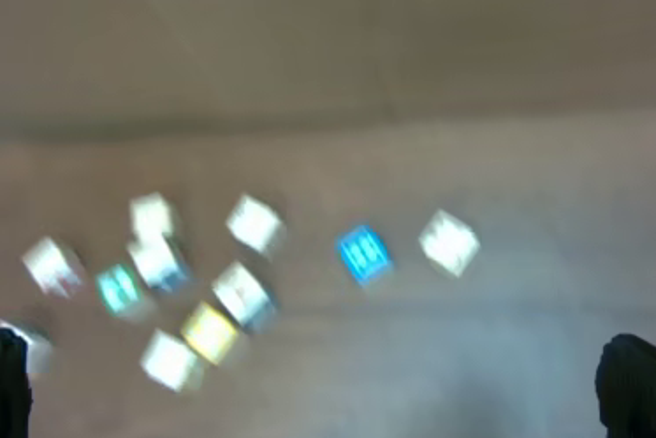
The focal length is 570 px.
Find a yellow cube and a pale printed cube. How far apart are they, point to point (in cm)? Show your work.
Yellow cube: pixel (211, 333), depth ≈ 43.1 cm
Pale printed cube: pixel (173, 365), depth ≈ 42.7 cm
Difference in the image plane ≈ 3.7 cm
Depth difference = 43.1 - 42.7 = 0.4 cm
Straight-line distance = √(difference in the image plane² + depth difference²) = √(3.7² + 0.4²) = 3.7 cm
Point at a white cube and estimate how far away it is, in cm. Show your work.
Position in the image: (449, 243)
Opposite edges: (436, 261), (462, 224)
Span in the image = √((462 - 436)² + (261 - 224)²) = 45 px
True span ≈ 3.4 cm
Distance = focal length × true span / span in the image = 570 × 3.4 / 45 = 43.1 cm
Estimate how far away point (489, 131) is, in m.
0.484
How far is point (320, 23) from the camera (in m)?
0.403
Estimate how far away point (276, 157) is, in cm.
52.0
